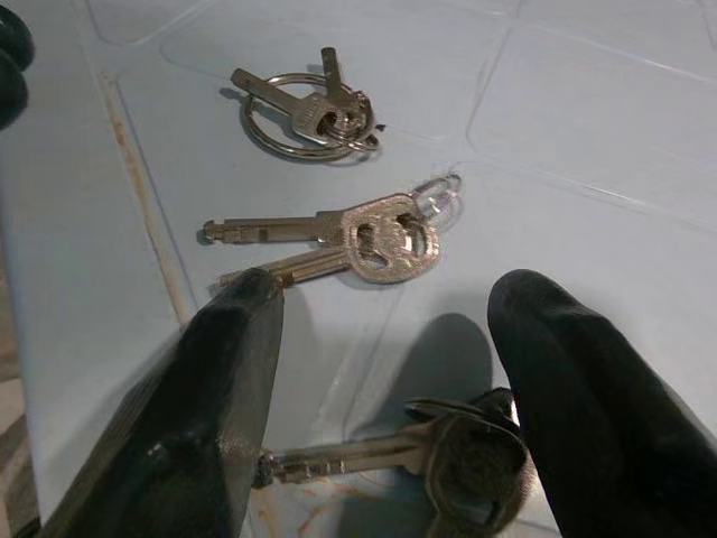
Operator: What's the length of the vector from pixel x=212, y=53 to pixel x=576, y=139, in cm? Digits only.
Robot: 12.5
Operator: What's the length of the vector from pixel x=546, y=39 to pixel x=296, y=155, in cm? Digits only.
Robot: 13.2
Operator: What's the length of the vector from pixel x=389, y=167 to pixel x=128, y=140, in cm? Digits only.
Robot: 7.4
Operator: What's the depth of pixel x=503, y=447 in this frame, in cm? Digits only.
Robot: 8.8
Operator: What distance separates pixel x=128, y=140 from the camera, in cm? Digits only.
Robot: 12.6
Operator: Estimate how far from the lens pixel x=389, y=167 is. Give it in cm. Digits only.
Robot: 13.5
